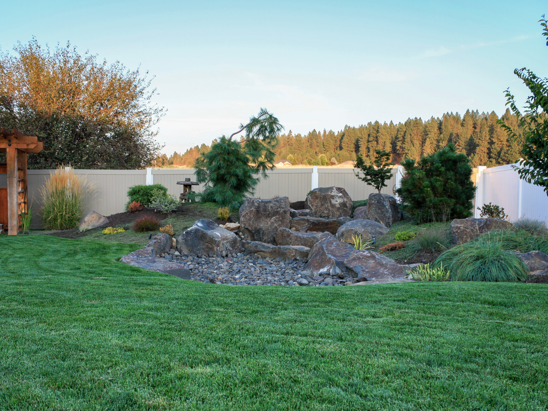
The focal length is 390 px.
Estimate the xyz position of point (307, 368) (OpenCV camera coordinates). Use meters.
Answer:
(0.18, 0.89, 2.14)

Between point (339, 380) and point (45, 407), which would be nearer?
point (45, 407)

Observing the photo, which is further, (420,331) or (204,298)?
(204,298)

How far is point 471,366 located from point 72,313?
2840mm

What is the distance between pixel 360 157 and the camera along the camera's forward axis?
39.7ft

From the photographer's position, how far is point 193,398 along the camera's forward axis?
1.79 m

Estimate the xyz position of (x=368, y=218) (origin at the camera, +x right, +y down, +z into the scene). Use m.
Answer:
(2.48, 0.33, 10.39)

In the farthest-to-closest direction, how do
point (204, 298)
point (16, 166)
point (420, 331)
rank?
point (16, 166), point (204, 298), point (420, 331)

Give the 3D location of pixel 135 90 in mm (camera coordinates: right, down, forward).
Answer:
(-5815, -4835, 16376)

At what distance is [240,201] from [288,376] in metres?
9.44

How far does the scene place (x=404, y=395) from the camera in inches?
73.1

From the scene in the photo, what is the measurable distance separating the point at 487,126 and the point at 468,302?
4950cm

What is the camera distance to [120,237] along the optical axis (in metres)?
9.35

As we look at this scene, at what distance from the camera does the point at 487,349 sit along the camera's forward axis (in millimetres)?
2455

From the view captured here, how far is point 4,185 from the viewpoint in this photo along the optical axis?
35.7ft

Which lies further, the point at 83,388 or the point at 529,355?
the point at 529,355

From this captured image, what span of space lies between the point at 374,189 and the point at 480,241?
28.3 feet

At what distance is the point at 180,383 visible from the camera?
192 cm

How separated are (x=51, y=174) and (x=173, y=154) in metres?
43.9

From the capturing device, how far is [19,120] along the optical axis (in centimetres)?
1405

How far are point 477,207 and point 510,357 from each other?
9598mm

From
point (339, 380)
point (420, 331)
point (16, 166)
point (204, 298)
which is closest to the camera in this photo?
point (339, 380)

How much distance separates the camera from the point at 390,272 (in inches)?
238
